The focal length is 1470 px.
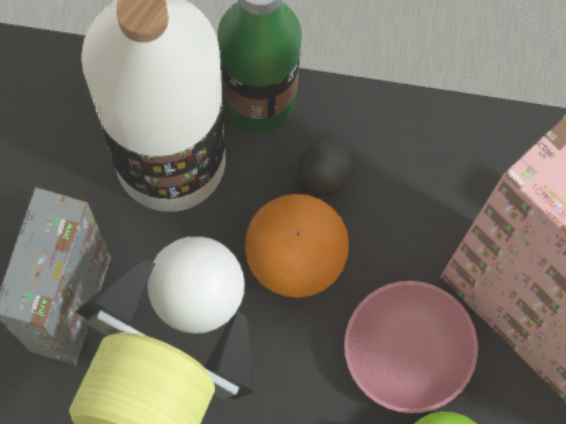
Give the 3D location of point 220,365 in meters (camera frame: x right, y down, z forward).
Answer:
(-0.042, 0.103, 0.983)

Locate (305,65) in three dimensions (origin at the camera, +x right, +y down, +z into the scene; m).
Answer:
(0.033, -0.213, 2.139)

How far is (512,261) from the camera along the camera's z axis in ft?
3.163

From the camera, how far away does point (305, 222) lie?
3.533 ft

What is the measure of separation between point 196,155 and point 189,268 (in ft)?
0.303

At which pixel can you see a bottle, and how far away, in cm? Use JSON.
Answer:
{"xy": [158, 96], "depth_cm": 90.9}

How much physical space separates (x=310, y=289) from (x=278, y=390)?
87 mm

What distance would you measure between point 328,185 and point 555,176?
0.296 m

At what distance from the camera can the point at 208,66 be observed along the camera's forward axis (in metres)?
0.924

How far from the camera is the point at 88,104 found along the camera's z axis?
117.0 centimetres

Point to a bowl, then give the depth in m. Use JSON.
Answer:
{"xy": [411, 346], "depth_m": 1.124}

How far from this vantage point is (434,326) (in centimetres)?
112.7

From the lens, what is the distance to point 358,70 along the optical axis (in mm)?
2139

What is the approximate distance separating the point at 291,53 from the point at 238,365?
8.73 inches

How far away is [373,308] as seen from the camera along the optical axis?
1.119 meters

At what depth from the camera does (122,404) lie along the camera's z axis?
3.039ft
